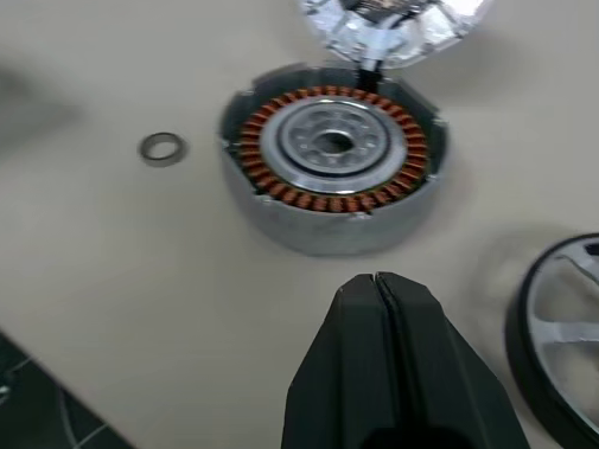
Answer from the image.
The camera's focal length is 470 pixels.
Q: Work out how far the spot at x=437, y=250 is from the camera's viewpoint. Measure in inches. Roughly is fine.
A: 7 in
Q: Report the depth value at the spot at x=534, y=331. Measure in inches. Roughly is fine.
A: 5 in
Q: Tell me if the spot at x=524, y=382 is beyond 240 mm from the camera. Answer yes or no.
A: no
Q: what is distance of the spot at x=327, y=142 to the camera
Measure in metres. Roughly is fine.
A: 0.19 m
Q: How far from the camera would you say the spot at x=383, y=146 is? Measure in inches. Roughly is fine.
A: 8 in
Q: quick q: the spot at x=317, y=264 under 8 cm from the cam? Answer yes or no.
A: no
